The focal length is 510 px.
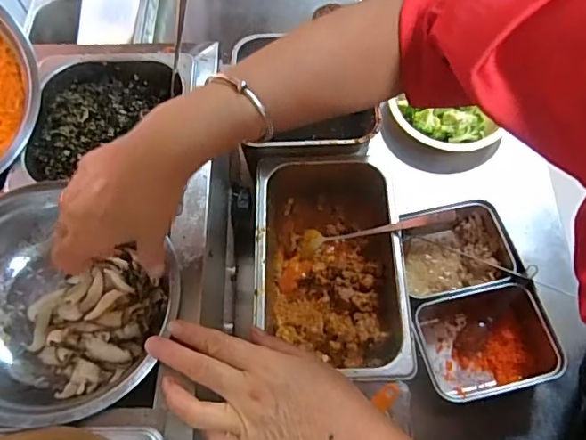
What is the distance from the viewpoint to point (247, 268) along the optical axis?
719mm

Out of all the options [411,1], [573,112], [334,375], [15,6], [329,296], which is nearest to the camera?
[573,112]

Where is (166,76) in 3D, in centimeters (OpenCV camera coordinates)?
(-13.1, -14.9, 52.9)

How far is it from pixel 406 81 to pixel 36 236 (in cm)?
33.1

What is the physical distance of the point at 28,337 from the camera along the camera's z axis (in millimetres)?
430

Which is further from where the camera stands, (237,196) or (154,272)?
(237,196)

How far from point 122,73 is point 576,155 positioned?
428 millimetres

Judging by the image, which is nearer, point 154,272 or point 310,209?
point 154,272

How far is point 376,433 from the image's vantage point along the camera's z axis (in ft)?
1.12

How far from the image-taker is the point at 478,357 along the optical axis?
594 millimetres

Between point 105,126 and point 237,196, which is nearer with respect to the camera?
point 105,126

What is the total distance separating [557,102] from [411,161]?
0.42 metres

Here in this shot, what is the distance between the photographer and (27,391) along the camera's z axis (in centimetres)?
39.6

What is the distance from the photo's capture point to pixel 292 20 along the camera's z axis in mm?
922

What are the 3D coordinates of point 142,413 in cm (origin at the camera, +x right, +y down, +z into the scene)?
(-11.1, 14.2, 37.4)

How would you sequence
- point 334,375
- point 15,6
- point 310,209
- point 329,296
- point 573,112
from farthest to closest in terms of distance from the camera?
point 15,6, point 310,209, point 329,296, point 334,375, point 573,112

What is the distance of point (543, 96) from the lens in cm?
29.1

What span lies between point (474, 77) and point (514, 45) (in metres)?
0.03

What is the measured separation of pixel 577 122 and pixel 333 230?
37.2 cm

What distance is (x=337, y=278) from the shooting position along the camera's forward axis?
588 millimetres

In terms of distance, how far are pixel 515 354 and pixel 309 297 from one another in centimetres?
24.2

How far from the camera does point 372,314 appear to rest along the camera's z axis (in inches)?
22.04

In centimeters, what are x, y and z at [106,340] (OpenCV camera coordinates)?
(-14.7, 9.5, 40.2)
